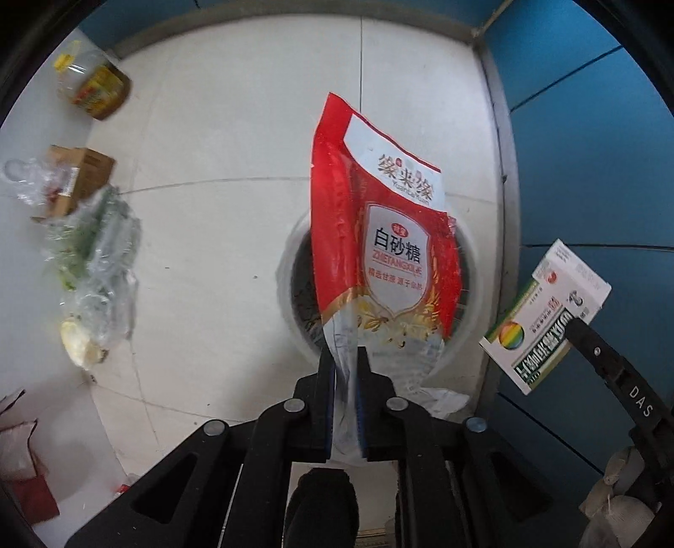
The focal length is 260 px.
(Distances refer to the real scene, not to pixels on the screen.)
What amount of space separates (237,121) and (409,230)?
0.555 meters

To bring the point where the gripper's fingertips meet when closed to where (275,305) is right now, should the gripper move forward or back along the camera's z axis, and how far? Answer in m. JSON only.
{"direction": "forward", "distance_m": 0.411}

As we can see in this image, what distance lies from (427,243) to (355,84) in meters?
0.569

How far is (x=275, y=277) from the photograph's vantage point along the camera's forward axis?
1.748 ft

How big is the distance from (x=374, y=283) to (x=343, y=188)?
0.054 meters

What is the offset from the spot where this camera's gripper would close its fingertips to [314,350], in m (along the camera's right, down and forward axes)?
(-0.025, 0.031, 0.131)

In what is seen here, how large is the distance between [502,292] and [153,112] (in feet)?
3.440

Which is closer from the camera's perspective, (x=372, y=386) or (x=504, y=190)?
(x=372, y=386)

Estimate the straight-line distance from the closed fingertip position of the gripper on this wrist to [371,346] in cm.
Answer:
1.8

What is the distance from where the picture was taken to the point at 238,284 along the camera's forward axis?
0.529m

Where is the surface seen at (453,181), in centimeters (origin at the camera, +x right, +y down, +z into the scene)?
(27.7, -25.1, 53.8)

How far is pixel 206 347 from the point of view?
21.19 inches

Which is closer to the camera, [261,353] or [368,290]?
[368,290]

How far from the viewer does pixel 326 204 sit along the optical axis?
0.115 m

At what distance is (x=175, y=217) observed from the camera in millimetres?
499

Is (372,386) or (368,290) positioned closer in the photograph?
(372,386)

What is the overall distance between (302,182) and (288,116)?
0.177 m

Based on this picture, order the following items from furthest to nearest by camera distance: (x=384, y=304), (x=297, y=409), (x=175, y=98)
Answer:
1. (x=175, y=98)
2. (x=384, y=304)
3. (x=297, y=409)

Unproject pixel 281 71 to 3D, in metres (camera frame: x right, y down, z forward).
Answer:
(-0.145, -0.545, 0.472)

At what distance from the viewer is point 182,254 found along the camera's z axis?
1.676 feet

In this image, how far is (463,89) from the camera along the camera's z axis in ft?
1.660

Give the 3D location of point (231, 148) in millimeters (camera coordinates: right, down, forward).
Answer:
(-244, -315, 492)

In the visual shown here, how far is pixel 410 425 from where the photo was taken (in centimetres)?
6.6

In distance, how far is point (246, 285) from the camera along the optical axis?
53.1cm

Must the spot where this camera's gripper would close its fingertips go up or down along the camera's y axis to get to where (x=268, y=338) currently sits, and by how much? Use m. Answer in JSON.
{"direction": "down", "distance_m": 0.080}

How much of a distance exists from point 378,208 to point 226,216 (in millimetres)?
461

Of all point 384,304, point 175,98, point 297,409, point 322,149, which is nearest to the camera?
point 297,409
